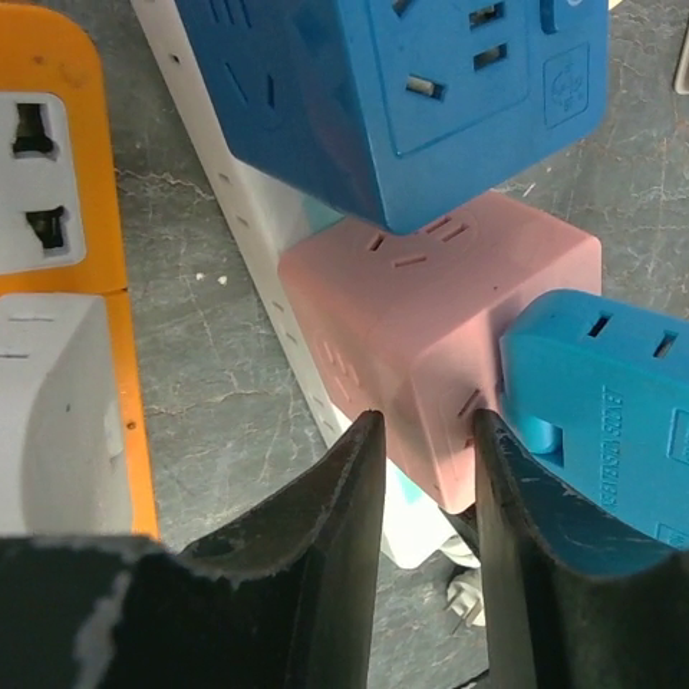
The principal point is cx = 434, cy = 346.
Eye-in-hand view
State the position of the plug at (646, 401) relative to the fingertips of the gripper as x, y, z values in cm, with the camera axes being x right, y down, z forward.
(4.0, -0.9, -3.7)
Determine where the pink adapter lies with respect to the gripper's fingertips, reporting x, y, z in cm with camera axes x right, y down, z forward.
(-0.4, -2.8, -1.3)
